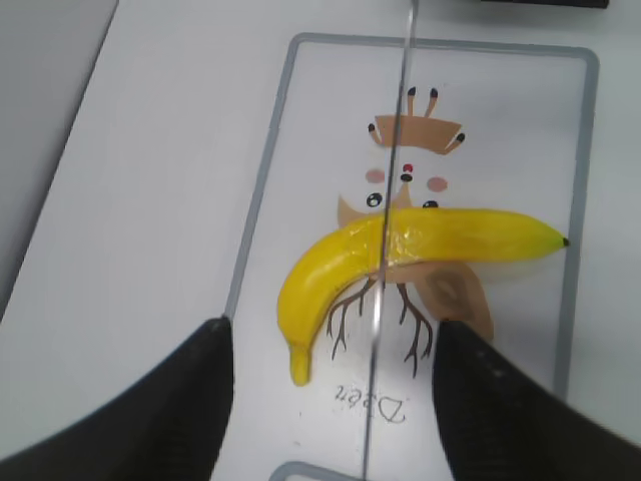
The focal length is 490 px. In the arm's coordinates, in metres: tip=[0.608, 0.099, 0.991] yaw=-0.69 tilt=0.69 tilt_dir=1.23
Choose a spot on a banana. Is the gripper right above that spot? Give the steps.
Banana: pixel (424, 234)
Spot straight below the gripper: (414, 366)
Offset right in the picture ≈ 0.013 m
Offset up in the picture ≈ 0.077 m
Picture right, in the arm's axes = (cos(yaw), sin(yaw)) = (cos(-0.69), sin(-0.69)) = (0.771, -0.637)
Picture up, in the arm's axes = (-sin(yaw), cos(yaw)) = (0.637, 0.771)
Move = offset right * picture right + offset up * picture up = 0.013 * (0.771, -0.637) + 0.077 * (0.637, 0.771) = (0.059, 0.051) m
New position = tip + move = (0.608, 0.099) + (0.059, 0.051) = (0.667, 0.150) m
Distance to move = sqrt(0.059^2 + 0.051^2) = 0.078 m
Lined up (within 0.02 m)? 0.078 >= 0.02, so no
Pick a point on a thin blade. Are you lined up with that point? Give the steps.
Thin blade: pixel (411, 35)
Spot straight below the gripper: (414, 366)
Offset right in the picture ≈ 0.009 m
Offset up in the picture ≈ 0.238 m
Picture right, in the arm's axes = (cos(yaw), sin(yaw)) = (cos(-0.69), sin(-0.69)) = (0.771, -0.637)
Picture up, in the arm's axes = (-sin(yaw), cos(yaw)) = (0.637, 0.771)
Move = offset right * picture right + offset up * picture up = 0.009 * (0.771, -0.637) + 0.238 * (0.637, 0.771) = (0.159, 0.178) m
New position = tip + move = (0.608, 0.099) + (0.159, 0.178) = (0.767, 0.277) m
Distance to move = sqrt(0.159^2 + 0.178^2) = 0.239 m
Lined up (within 0.02 m)? 0.239 >= 0.02, so no
